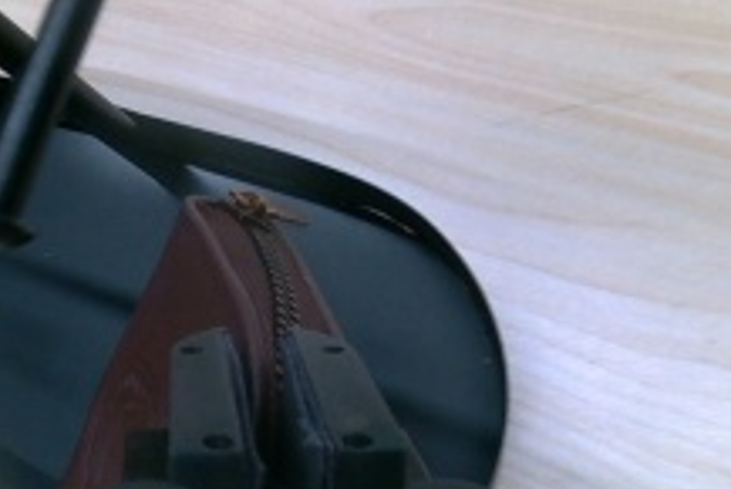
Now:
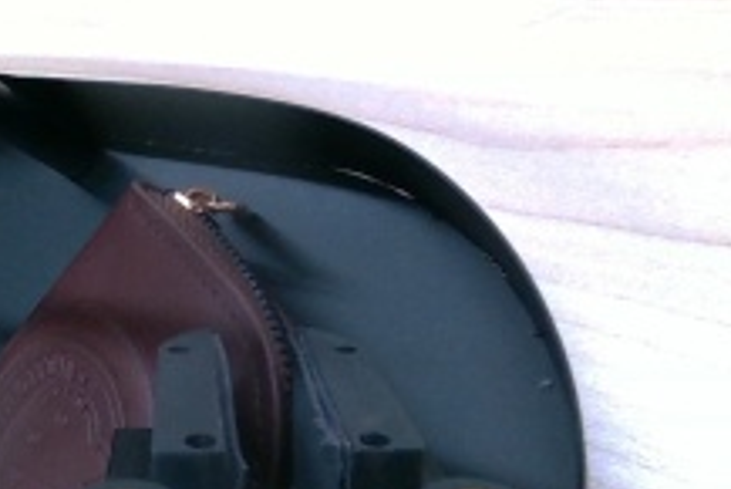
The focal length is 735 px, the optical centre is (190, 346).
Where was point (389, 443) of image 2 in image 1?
on the gripper
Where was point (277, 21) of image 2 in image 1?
[323, 86]
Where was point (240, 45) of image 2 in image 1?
[294, 99]
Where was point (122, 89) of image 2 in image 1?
[224, 138]
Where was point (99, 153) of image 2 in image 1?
[183, 167]
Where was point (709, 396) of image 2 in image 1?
[576, 374]
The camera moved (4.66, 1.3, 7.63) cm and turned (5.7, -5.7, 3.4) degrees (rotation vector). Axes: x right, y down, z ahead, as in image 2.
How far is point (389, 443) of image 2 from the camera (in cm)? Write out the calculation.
Match in image 1: it moves with the camera, so can't triangulate
Depth ≈ 7.9 cm
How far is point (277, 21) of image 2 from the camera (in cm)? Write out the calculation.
Match in image 1: (323, 86)
Lens distortion: small
Without the rotation = (323, 86) rotated by (-5.7, 5.7, -3.4) degrees = (381, 152)
Parallax in y = 152 - 21 = 131 px
Pixels from centre = 152 - 346 = -194 px
Depth = (focal length × move down - pixels from centre × move ahead) / parallax = (735 × 1.3 - (-194) × 7.63) / 131 = (955.5 - (-1480.22)) / 131 = 2435.72 / 131 = 18.6 cm
